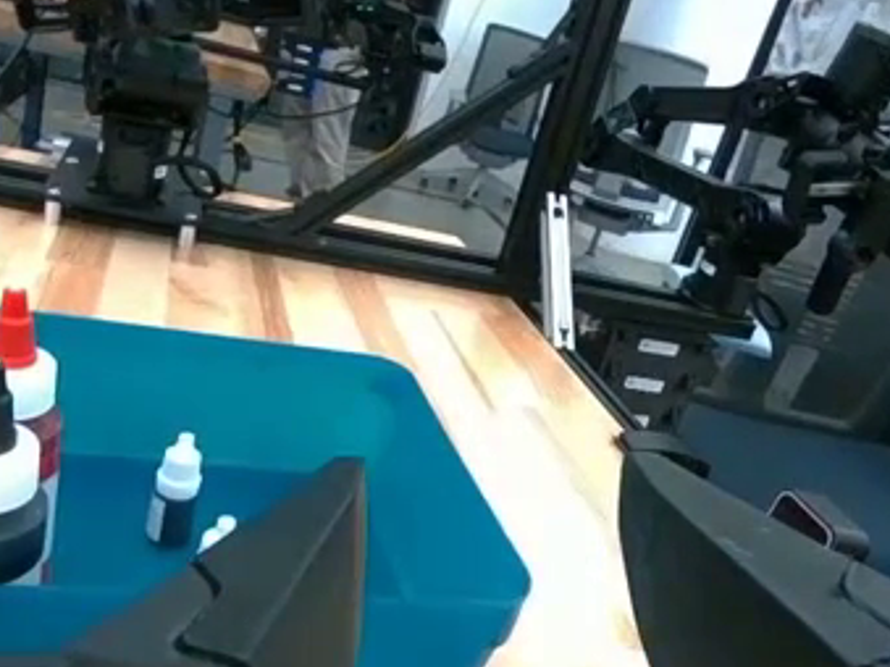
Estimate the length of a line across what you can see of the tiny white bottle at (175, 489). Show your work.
True size ~ 5.1 cm
Edges: (166, 547), (185, 433)
Size in pixels = sqrt((185 - 166)**2 + (547 - 433)**2) = 116 px
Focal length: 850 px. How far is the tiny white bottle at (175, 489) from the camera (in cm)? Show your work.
Depth = focal length * true size / size in pixels = 850 * 5.1 / 116 = 37.4 cm
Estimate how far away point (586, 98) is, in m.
0.754
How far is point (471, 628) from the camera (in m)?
0.280
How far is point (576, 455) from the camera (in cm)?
55.5
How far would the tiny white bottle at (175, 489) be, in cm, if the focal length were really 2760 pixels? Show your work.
Depth = focal length * true size / size in pixels = 2760 * 5.1 / 116 = 121.3 cm
